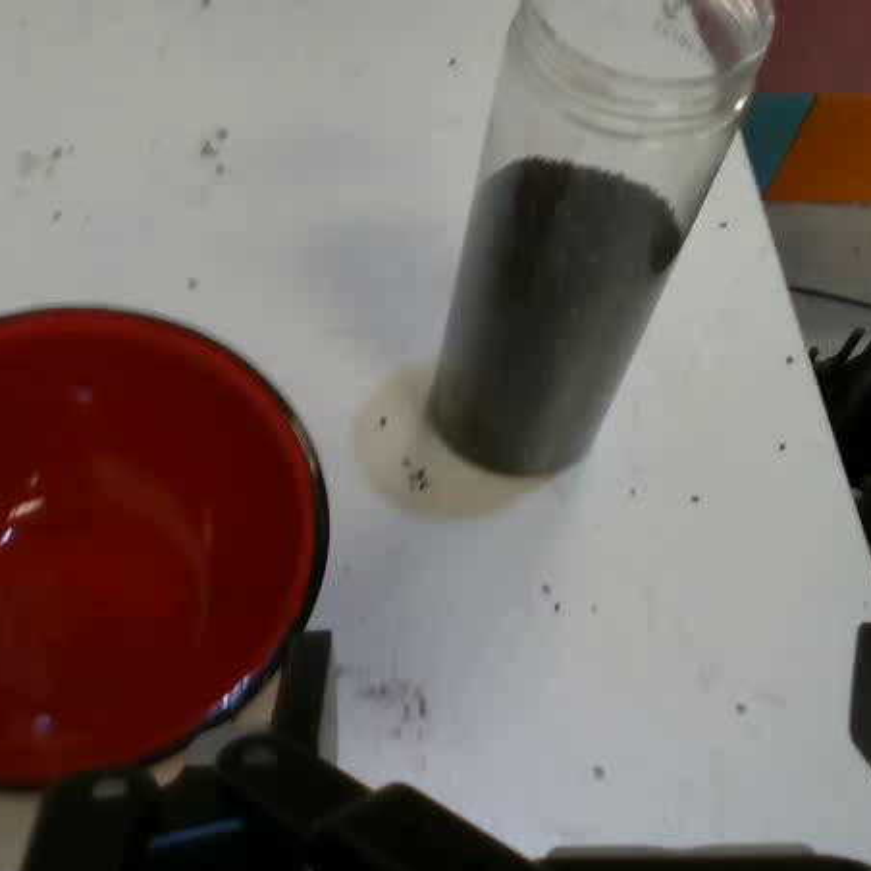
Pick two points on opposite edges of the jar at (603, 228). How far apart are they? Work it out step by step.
Real size ≈ 5.9 cm
Edges: (475, 200), (680, 246)
Apparent size = √((680 - 475)² + (246 - 200)²) = 210 px
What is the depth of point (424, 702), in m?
0.381
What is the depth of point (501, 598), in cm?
40.2
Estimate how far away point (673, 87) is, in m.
0.270
